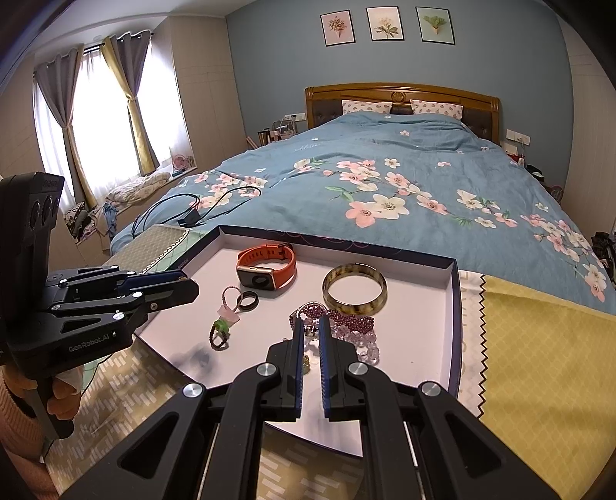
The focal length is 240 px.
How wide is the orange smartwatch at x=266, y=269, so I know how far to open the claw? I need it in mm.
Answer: 63 millimetres
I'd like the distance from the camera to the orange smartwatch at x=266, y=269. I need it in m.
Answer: 0.228 metres
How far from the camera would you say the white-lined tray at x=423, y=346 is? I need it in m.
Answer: 0.169 metres
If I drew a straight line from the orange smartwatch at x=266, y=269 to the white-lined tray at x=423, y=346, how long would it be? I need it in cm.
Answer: 16.0 centimetres
